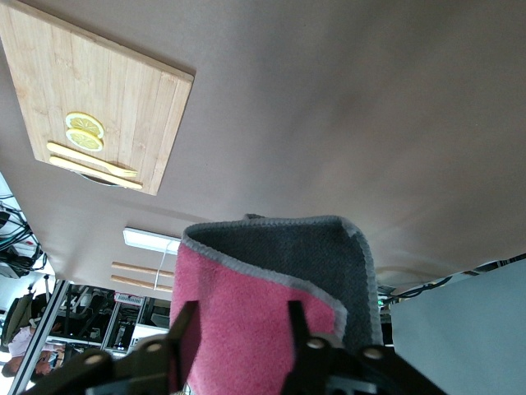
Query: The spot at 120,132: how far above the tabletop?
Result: around 1.5 centimeters
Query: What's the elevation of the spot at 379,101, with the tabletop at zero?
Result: around 0.0 centimeters
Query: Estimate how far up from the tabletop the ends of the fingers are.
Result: around 32.9 centimeters
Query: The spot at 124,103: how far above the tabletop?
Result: around 1.5 centimeters
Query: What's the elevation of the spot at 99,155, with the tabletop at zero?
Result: around 1.6 centimeters
